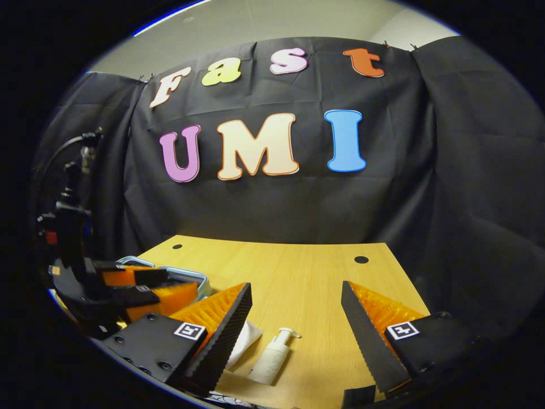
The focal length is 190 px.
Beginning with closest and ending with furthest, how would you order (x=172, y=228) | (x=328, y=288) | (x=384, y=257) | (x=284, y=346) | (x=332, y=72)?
1. (x=284, y=346)
2. (x=328, y=288)
3. (x=384, y=257)
4. (x=332, y=72)
5. (x=172, y=228)

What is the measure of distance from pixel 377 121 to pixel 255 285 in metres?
0.89

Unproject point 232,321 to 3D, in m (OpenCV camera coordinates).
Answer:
(-0.029, 0.082, 0.091)

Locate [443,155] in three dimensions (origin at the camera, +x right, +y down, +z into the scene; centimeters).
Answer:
(75.4, -26.7, 51.5)

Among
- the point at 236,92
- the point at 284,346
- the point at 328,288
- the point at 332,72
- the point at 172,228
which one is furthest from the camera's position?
the point at 172,228

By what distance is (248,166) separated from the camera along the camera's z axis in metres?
0.81

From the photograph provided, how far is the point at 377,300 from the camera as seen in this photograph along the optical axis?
0.312ft

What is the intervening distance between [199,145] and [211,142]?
0.242 feet

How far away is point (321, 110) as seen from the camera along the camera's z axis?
702 mm

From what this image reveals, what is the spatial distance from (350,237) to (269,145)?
0.61 metres

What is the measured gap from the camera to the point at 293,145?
2.490ft

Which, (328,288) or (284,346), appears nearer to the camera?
(284,346)

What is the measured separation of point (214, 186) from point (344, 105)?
758 millimetres

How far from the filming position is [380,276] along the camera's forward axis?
462 millimetres

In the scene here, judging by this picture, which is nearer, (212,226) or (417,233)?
(417,233)

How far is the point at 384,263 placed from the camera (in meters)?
0.53

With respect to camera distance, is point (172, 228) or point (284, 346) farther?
point (172, 228)

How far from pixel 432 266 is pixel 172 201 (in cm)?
148.1

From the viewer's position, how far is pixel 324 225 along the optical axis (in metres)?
0.80

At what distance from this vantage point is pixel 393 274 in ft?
1.49

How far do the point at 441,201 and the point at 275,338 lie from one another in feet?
2.92

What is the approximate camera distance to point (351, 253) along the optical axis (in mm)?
652

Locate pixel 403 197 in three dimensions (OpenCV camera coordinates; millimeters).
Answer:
(593, -42, 676)
